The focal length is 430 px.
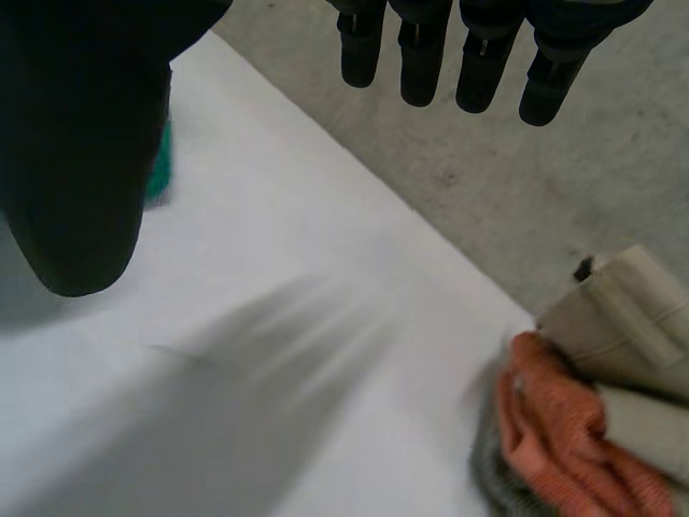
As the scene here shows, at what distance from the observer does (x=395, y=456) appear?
0.26 m

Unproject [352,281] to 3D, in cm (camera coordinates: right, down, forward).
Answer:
(1.1, 2.4, 38.9)

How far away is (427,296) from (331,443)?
24.9 cm

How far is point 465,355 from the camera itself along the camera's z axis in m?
0.41

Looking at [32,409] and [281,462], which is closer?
[32,409]

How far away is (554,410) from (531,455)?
2.8 cm

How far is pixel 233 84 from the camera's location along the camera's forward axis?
60.7 centimetres

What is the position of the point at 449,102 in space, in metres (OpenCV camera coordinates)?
(0.160, -0.224, 0.622)

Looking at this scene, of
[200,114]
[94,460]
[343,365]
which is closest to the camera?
[94,460]

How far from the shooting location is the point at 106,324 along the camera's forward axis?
0.22 m

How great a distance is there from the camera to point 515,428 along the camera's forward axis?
27.0cm

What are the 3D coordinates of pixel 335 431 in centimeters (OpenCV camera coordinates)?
(-0.3, 10.5, 25.2)

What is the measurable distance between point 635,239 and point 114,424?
24.46 inches

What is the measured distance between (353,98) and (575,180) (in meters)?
0.35

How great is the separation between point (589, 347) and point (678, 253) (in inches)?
15.72

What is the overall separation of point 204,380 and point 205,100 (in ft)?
1.25

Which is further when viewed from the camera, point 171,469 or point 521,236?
point 521,236

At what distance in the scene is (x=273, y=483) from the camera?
0.21m

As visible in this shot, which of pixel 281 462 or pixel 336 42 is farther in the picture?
pixel 336 42

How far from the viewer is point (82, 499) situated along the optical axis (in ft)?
0.53

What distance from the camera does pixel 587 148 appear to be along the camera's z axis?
0.56 m

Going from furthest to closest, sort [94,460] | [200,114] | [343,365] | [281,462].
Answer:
[200,114]
[343,365]
[281,462]
[94,460]

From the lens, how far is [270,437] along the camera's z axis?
0.736ft
